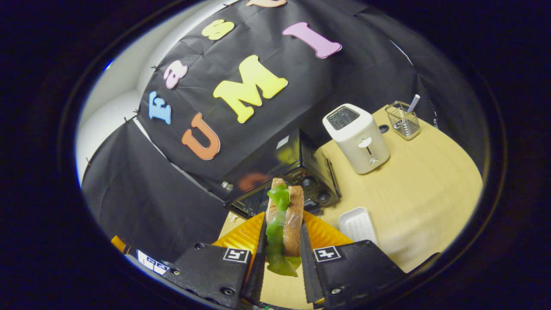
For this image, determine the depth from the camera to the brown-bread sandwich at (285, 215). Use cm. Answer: Depth: 11.0 centimeters.
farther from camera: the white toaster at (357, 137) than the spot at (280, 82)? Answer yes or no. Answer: No
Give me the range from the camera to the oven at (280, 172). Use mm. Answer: Roughly 317 millimeters from the viewpoint.
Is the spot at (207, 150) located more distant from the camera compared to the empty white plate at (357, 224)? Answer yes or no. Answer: Yes
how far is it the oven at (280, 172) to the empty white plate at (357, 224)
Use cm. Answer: Just about 24.1 centimeters.
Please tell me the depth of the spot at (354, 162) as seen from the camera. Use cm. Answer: Close to 34.1 centimeters.
